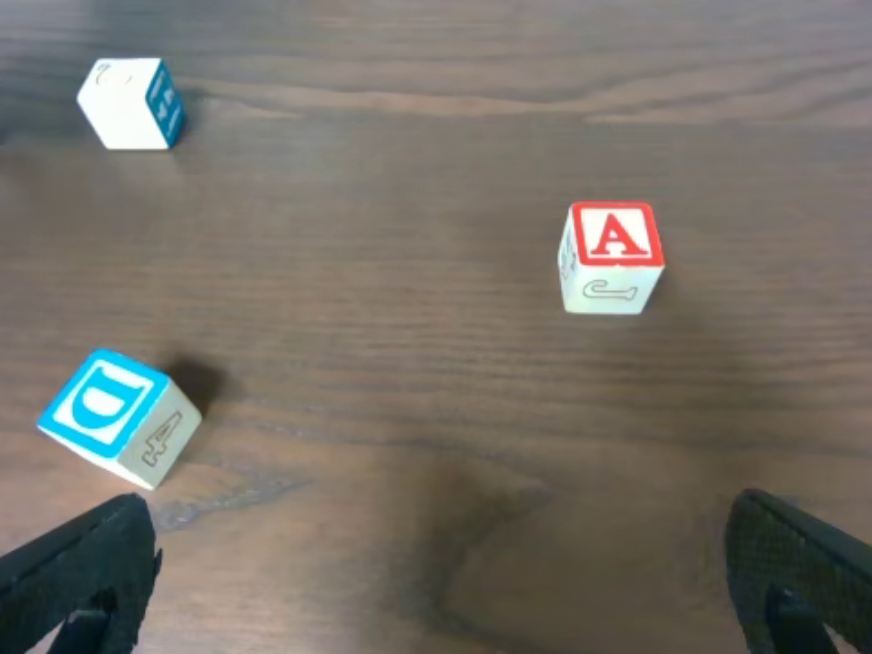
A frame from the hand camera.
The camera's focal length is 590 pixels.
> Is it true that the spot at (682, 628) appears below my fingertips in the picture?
Yes.
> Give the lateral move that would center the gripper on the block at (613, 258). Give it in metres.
Close to 0.062 metres right.
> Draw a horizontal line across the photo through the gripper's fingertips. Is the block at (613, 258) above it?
Yes.
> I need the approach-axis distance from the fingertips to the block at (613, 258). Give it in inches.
Around 4.8 inches to go.
